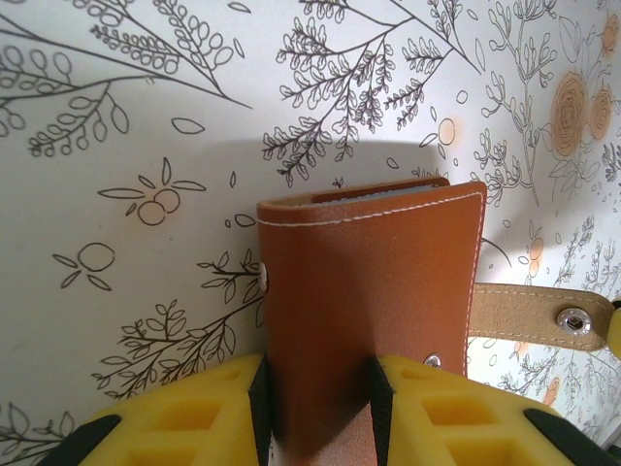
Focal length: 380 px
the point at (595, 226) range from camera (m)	0.23
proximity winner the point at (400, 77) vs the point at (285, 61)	point at (285, 61)
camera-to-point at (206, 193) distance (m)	0.08
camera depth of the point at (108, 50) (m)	0.07
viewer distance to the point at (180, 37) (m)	0.07
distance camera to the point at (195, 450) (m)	0.06
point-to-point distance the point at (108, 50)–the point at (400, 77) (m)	0.08
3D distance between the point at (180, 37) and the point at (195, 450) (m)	0.07
